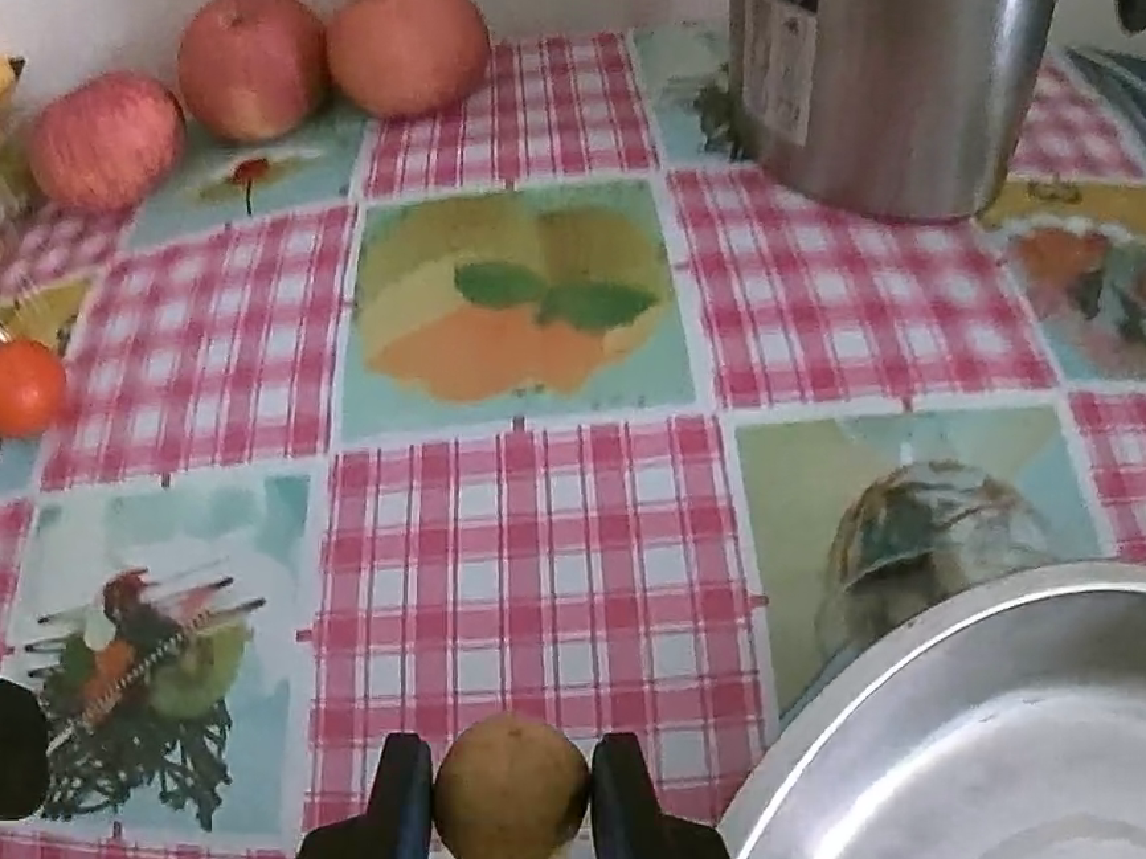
To get to the small tan round fruit located at (510, 796) in this view, which way must the steel bowl located at (904, 687) slide, left or right? Format: JSON
=> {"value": "left"}
Is the small tan round fruit located at (510, 796) narrow enough to fit in the gripper, which opens to 1 centimeter? Format: JSON
=> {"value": false}
If the robot picked up the steel bowl located at (904, 687) and carried it to the small tan round fruit located at (510, 796), would that object end up farther from the camera or closer to it than where it started? Format: JSON
=> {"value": "closer"}
